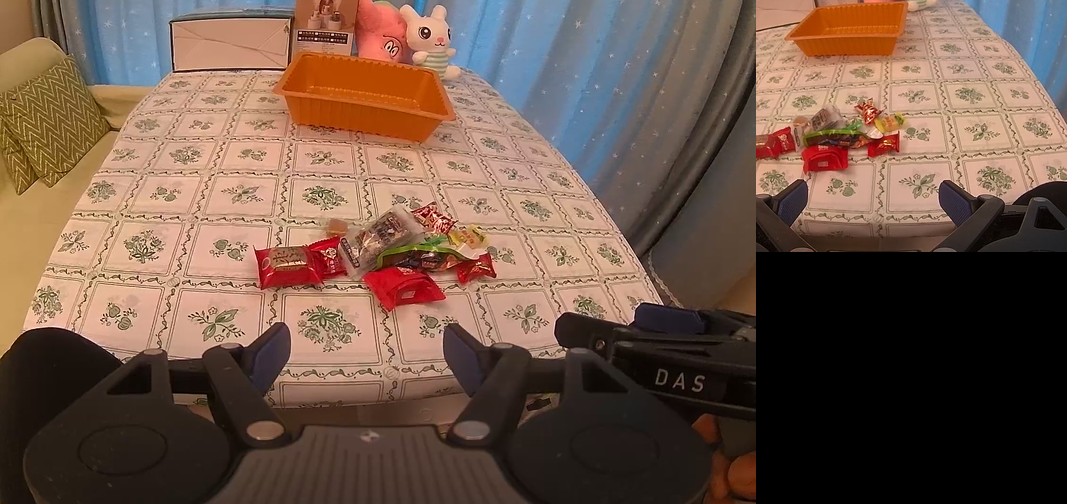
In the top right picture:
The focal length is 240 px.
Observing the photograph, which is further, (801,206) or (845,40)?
(845,40)

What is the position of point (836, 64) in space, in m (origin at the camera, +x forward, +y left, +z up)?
(0.511, 0.165, 0.137)

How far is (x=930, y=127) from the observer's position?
376 mm

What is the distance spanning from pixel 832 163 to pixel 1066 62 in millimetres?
1219

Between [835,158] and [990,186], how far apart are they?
8.18 inches

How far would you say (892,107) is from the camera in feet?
1.341

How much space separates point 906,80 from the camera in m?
0.462

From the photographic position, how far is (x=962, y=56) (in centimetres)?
53.0

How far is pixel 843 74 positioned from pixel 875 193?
0.281m

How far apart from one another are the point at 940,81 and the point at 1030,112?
0.178 meters

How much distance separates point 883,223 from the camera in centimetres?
26.7

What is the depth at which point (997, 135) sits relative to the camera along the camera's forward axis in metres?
0.363

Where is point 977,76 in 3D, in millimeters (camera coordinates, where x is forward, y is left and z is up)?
(473, -134, 98)

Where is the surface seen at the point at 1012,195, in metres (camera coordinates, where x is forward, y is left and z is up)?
(0.289, -0.132, -0.089)

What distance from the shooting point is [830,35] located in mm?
473

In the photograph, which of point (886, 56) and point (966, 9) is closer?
point (886, 56)

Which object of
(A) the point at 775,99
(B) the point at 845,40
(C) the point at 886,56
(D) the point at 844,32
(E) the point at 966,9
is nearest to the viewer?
(A) the point at 775,99

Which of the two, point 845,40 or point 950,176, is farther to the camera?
point 845,40

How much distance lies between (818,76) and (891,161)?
0.271 m

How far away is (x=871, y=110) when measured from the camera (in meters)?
0.381

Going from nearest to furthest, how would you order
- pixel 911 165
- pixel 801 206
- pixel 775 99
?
pixel 801 206, pixel 911 165, pixel 775 99

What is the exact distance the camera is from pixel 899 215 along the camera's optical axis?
0.275 meters

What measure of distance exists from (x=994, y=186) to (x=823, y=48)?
452 millimetres
